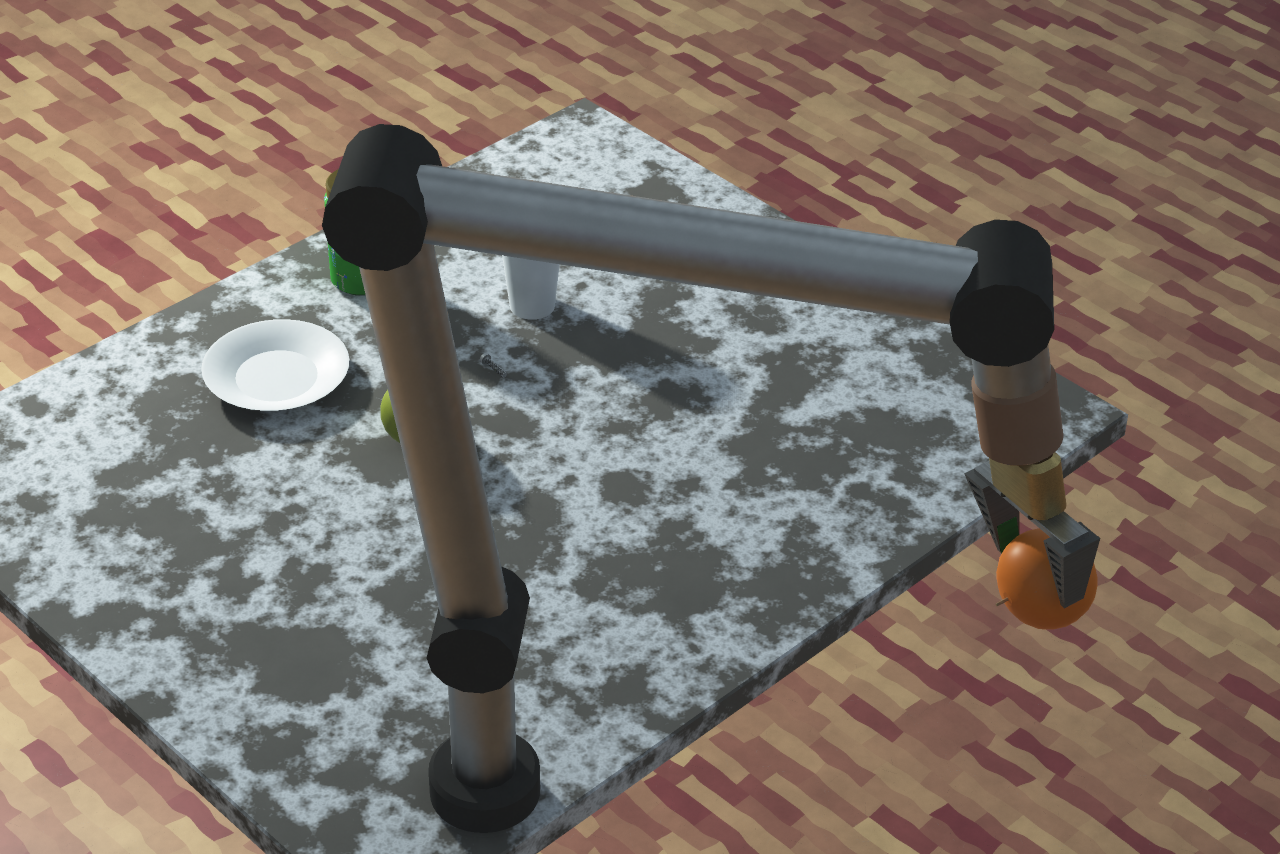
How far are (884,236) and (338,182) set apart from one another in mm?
366

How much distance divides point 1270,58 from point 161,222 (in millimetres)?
2046

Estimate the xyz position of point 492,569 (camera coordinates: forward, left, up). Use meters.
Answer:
(1.899, 0.110, -0.107)

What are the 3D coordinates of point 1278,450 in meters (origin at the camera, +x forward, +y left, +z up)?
(3.832, -0.964, -0.035)

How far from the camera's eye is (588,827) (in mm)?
3240

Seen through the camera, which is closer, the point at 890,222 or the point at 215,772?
the point at 215,772

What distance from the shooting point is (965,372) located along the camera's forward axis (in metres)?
2.511

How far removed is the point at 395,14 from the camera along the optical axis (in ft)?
15.662

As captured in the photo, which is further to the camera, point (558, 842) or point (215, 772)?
point (558, 842)

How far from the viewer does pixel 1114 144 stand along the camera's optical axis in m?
4.467

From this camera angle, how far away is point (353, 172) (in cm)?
167.4

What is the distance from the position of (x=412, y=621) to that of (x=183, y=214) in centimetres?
217.7

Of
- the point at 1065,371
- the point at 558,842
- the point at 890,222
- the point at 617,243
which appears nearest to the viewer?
the point at 617,243

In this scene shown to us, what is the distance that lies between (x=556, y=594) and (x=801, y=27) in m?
2.681

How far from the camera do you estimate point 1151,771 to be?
3327mm

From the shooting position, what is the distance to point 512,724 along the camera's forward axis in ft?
6.600

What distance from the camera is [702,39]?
185.82 inches

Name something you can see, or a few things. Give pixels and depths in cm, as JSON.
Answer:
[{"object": "plate", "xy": [275, 365], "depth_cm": 249.8}]
